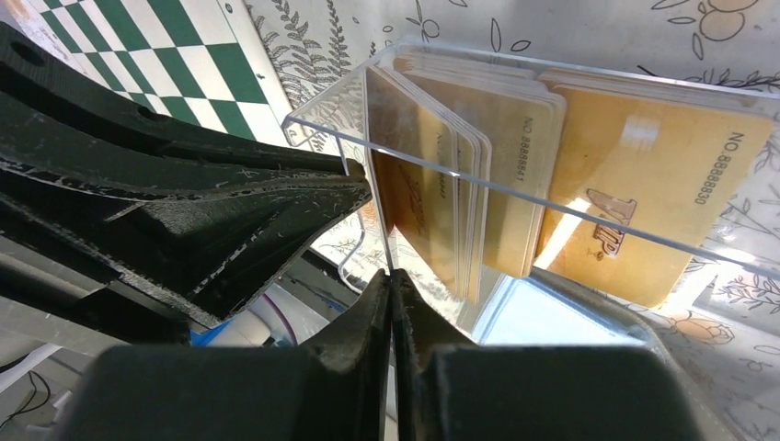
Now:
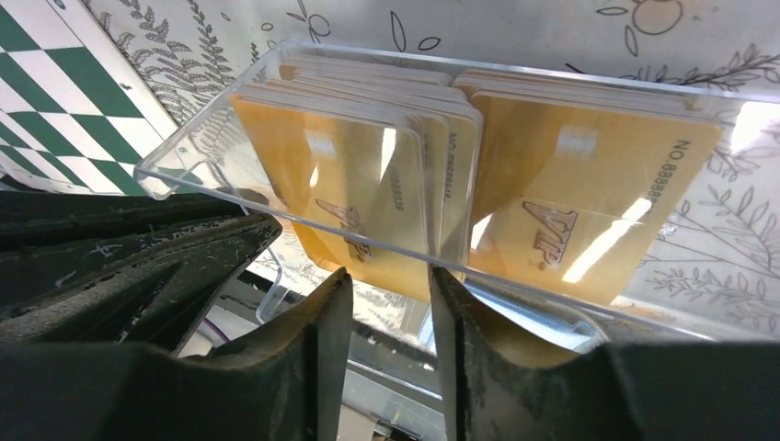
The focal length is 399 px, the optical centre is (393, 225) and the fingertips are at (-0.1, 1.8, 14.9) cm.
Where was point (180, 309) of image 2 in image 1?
[281, 245]
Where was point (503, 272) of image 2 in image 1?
[562, 262]
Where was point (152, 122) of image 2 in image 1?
[273, 108]
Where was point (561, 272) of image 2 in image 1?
[616, 265]
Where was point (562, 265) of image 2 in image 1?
[618, 257]
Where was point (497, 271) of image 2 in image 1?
[556, 260]
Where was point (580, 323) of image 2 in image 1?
[636, 328]
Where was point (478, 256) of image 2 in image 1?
[542, 244]
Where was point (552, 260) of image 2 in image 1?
[609, 251]
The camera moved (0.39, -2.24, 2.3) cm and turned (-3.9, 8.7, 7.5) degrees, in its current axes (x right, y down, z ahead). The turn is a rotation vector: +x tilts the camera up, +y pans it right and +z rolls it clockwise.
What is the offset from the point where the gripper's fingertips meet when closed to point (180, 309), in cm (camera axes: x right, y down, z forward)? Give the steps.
In image 1: (281, 245)
Lens distortion: small
With the camera's turn undone = (281, 245) rotated by (3.9, -8.7, -7.5) degrees = (215, 238)
Disparity in y = 238 − 309 = -71 px
Pixels from centre = 238 − 225 = 13 px
Depth = (focal length × move down − pixels from centre × move ahead) ÷ disparity = (399 × (-2.24) − 13 × 2.3) ÷ (-71) = (-893.76 − 29.9) ÷ (-71) = -923.66 ÷ (-71) = 13.0 cm
Right of the camera = (x − centre x) × depth ÷ focal length = (180 − 393) × 13.0 ÷ 399 = -6.9 cm
Down from the camera = (y − centre y) × depth ÷ focal length = (309 − 225) × 13.0 ÷ 399 = 2.7 cm
From the fingertips = (right, down, depth) − fingertips = (-6.9, 2.7, 13.0) − (-0.1, 1.8, 14.9) = (-6.8, 0.9, -1.9) cm
If I closed now, would that point be between the fingertips? no
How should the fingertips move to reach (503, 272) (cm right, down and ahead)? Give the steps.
In image 1: (562, 262)
Lens distortion: small
With the camera's turn undone = (562, 262) rotated by (3.9, -8.7, -7.5) degrees = (496, 216)
Disparity in y = 216 − 272 = -56 px
Pixels from centre = 216 − 225 = -9 px
Depth = (focal length × move down − pixels from centre × move ahead) ÷ disparity = (399 × (-2.24) − (-9) × 2.3) ÷ (-56) = (-893.76 − (-20.7)) ÷ (-56) = -873.06 ÷ (-56) = 15.6 cm
Right of the camera = (x − centre x) × depth ÷ focal length = (503 − 393) × 15.6 ÷ 399 = 4.3 cm
Down from the camera = (y − centre y) × depth ÷ focal length = (272 − 225) × 15.6 ÷ 399 = 1.8 cm
From the fingertips = (right, down, depth) − fingertips = (4.3, 1.8, 15.6) − (-0.1, 1.8, 14.9) = (4.4, 0.0, 0.7) cm
If I closed now, would that point be between the fingertips? maybe
